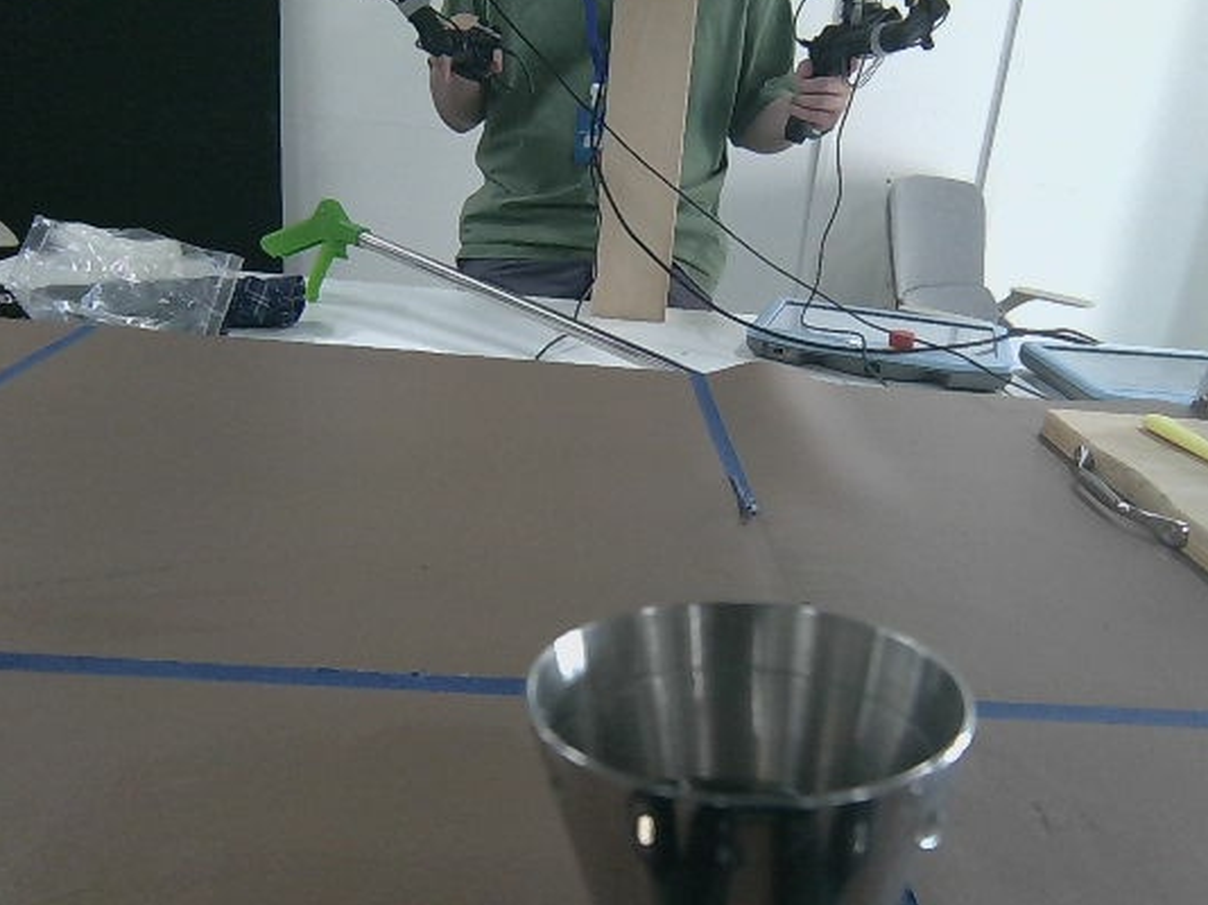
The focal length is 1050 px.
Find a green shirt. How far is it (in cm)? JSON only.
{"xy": [535, 207], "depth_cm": 157.1}
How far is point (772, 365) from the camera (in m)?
0.751
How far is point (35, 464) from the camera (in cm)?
47.3
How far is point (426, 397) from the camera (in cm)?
61.9
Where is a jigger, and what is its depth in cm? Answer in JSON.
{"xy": [749, 756], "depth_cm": 21.2}
